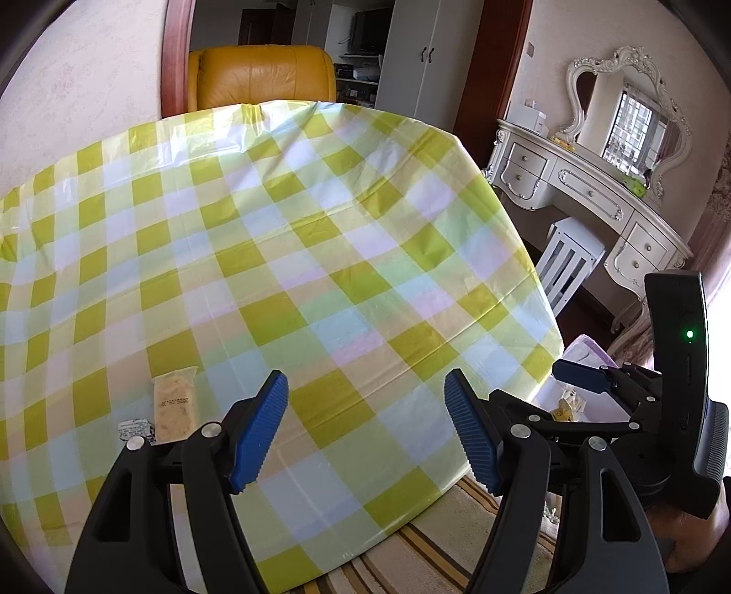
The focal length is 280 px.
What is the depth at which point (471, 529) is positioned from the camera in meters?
0.146

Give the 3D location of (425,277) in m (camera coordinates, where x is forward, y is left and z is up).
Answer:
(0.356, -0.075, 0.034)

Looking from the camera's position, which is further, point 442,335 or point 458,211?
point 458,211

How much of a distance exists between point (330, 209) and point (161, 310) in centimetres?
27.6

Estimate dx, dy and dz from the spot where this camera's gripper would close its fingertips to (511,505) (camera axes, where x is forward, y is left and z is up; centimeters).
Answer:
(-8.5, -3.3, -1.1)

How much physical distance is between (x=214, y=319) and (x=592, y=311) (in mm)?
1972

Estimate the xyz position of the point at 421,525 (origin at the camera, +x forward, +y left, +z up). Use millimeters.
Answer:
(162, -42, -167)

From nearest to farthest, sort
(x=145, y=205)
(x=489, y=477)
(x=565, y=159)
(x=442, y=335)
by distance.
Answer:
(x=489, y=477), (x=442, y=335), (x=145, y=205), (x=565, y=159)

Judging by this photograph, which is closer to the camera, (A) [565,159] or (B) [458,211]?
(B) [458,211]

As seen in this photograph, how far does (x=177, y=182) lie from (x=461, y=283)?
48.1 centimetres

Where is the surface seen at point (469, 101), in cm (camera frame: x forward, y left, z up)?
(121.0, -58.4, 114.8)

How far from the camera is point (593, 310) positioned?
1387 millimetres

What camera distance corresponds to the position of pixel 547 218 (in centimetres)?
147.0

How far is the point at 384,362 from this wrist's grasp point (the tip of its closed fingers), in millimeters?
136

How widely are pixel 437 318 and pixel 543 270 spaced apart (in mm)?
1072

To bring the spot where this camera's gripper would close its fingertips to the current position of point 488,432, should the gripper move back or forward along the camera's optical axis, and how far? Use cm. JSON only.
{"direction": "back", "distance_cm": 5.7}

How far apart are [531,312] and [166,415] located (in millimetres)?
420

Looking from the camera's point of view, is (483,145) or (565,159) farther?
(483,145)

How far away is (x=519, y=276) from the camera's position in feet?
1.100

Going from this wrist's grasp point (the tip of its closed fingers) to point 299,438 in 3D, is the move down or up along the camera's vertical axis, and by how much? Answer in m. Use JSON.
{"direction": "down", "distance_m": 0.071}

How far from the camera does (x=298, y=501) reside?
0.543 ft

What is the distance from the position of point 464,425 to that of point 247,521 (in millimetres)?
176

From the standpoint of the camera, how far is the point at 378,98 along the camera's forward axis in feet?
6.173

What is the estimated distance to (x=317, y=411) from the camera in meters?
0.219

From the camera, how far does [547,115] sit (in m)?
1.154

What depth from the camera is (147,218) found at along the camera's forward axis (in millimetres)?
328

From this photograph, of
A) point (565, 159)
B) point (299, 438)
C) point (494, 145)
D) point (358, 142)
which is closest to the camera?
point (299, 438)
